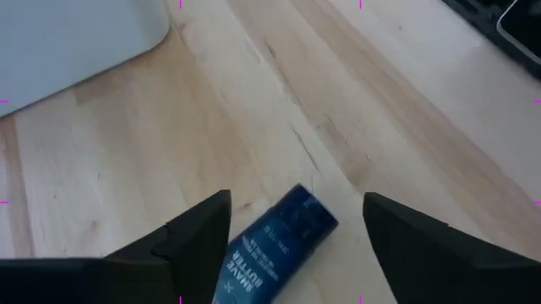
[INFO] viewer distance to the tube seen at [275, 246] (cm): 12.3
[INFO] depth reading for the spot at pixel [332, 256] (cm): 14.2
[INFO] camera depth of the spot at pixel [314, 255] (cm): 14.3
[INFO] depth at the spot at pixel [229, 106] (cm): 18.3
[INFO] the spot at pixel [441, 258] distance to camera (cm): 6.4
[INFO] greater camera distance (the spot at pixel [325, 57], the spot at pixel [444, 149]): spot at pixel [325, 57]
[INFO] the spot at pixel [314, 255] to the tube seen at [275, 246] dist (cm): 3.1
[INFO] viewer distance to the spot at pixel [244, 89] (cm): 18.7
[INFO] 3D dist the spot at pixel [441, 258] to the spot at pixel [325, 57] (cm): 15.9
